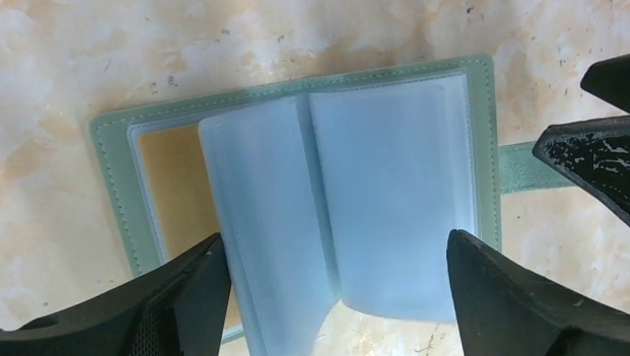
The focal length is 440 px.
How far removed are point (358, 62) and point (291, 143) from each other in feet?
0.17

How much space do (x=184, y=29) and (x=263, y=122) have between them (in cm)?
4.8

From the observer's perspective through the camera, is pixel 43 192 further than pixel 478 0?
No

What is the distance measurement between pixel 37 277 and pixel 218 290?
8.1cm

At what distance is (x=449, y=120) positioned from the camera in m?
0.17

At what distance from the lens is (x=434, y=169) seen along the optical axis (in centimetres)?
17.5

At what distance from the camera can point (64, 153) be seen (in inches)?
6.29

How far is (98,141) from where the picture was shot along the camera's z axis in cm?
16.3

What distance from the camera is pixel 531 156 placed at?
241 millimetres

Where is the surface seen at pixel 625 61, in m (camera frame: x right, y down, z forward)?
(0.126, -0.047, 0.170)

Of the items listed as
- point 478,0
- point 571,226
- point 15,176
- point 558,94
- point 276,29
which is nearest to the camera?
point 15,176

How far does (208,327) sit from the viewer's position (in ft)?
0.39

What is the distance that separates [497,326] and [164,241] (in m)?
0.13

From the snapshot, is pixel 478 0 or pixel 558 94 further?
pixel 558 94

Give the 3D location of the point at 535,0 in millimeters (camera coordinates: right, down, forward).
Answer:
(118, -95, 228)

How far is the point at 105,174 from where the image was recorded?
6.52 inches

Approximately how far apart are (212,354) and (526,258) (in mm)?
209

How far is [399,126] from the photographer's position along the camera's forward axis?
17.4cm

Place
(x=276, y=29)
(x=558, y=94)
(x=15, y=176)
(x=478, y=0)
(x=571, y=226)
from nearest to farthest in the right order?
(x=15, y=176)
(x=276, y=29)
(x=478, y=0)
(x=558, y=94)
(x=571, y=226)

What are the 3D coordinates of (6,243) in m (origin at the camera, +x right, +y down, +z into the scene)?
(-0.108, 0.023, 0.158)

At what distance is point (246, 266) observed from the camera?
153 mm

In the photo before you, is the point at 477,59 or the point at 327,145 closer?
the point at 327,145

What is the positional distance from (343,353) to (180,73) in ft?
0.50
